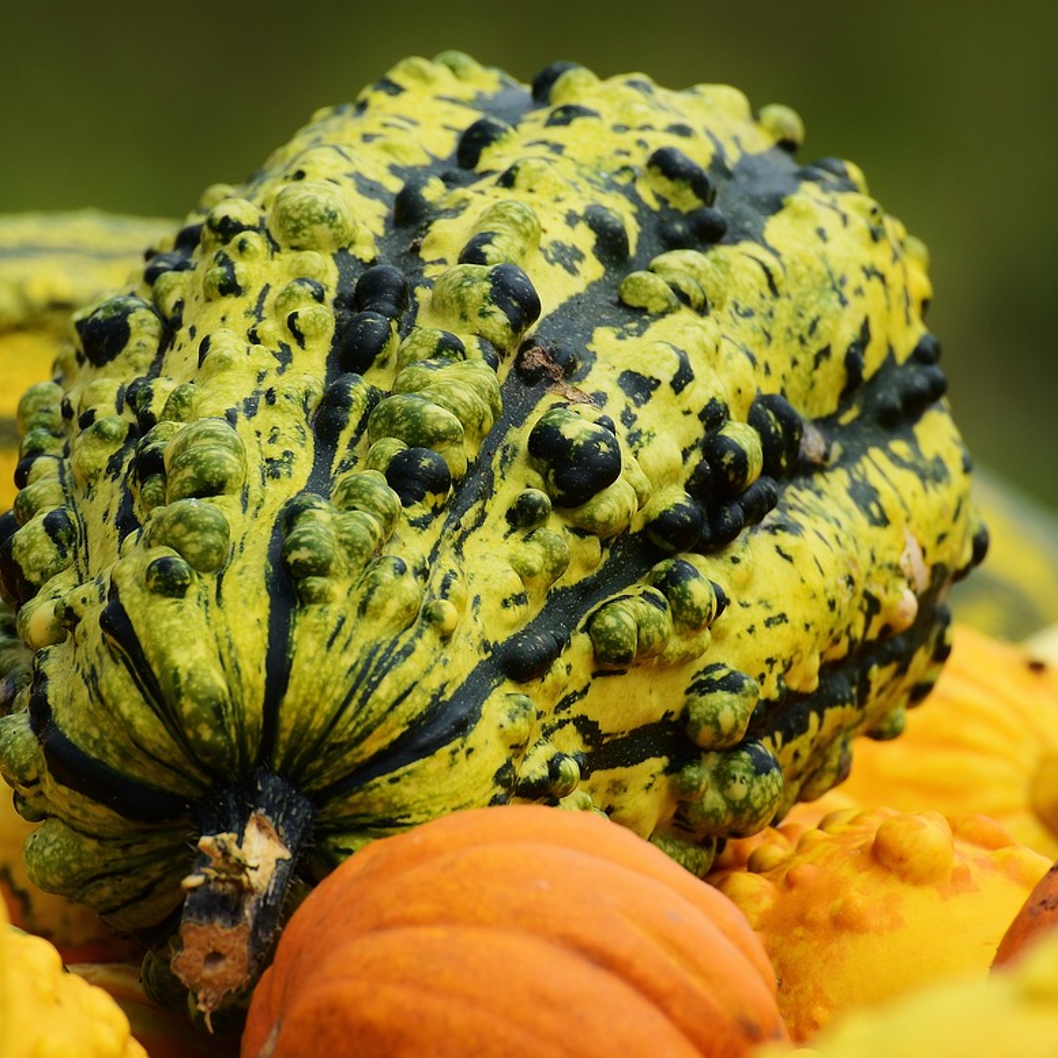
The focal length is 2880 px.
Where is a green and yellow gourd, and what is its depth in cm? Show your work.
Location: (467, 500)
Endpoints: (0, 737), (926, 277)
Span in the image = √((926 - 0)² + (737 - 277)²) = 1034 px
Physical span ≈ 13.1 cm
Depth = focal length · physical span / span in the image = 2880 · 13.1 / 1034 = 36.5 cm
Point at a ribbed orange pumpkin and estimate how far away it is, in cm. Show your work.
Location: (514, 952)
Endpoints: (278, 952), (760, 947)
Span in the image = √((760 - 278)² + (952 - 947)²) = 482 px
Physical span ≈ 5.1 cm
Depth = focal length · physical span / span in the image = 2880 · 5.1 / 482 = 30.5 cm
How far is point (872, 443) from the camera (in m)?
0.409
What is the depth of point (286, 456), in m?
0.351
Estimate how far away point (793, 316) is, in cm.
39.6
